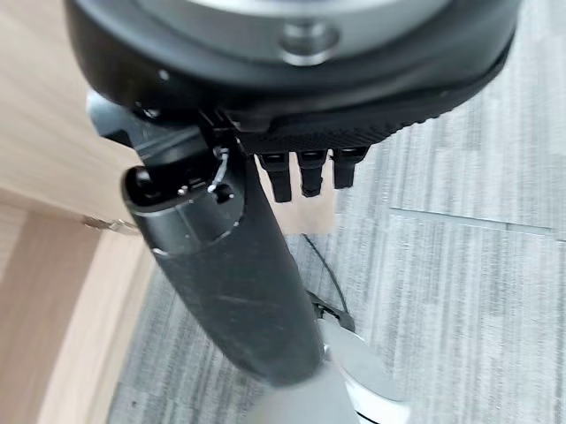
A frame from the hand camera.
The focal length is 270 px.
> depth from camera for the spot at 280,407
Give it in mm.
Approximately 159 mm
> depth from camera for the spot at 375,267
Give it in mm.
Approximately 591 mm
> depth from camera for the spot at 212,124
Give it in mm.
Approximately 63 mm
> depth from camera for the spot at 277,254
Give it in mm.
Approximately 82 mm
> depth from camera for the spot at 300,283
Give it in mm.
Approximately 97 mm
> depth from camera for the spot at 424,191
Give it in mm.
Approximately 613 mm
